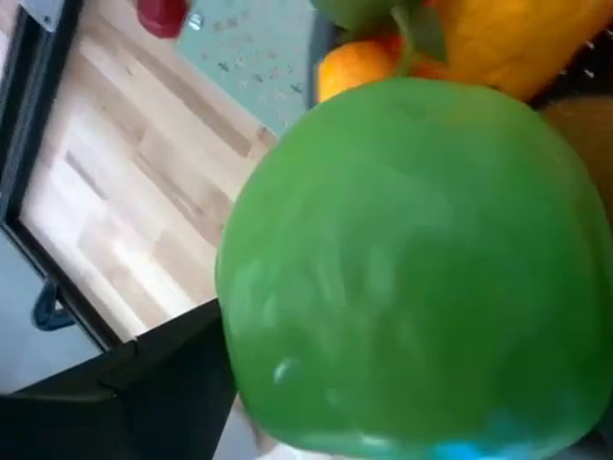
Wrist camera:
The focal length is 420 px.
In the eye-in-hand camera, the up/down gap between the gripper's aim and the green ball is 0.03 m up.
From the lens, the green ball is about 0.06 m away.
